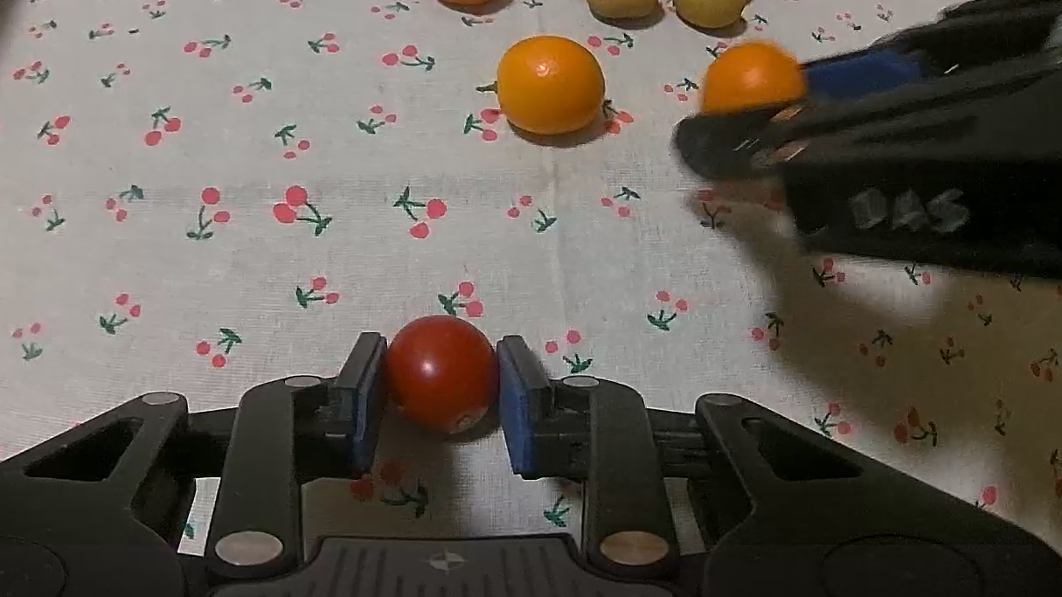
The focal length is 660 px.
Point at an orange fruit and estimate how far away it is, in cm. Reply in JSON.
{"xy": [546, 78], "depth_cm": 20.4}
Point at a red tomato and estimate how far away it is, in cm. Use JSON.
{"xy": [440, 365], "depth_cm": 14.0}
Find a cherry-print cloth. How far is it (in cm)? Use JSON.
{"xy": [221, 145], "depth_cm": 21.7}
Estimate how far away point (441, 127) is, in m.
0.22
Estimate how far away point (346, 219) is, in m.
0.20
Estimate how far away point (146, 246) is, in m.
0.19
